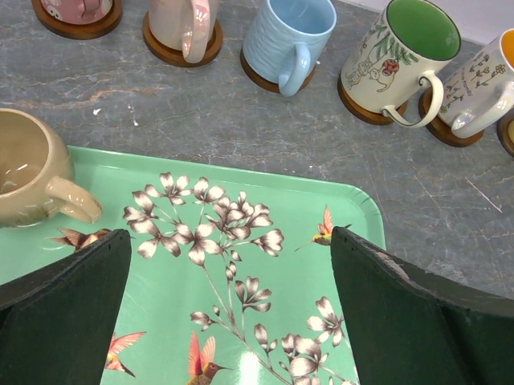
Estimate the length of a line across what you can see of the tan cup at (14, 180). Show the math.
True size ≈ 10.0 cm
Endpoints: (10, 109), (17, 226)
Size in the image = √((17 - 10)² + (226 - 109)²) = 117 px
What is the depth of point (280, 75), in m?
0.44
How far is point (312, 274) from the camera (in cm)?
39.1
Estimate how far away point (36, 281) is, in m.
0.09
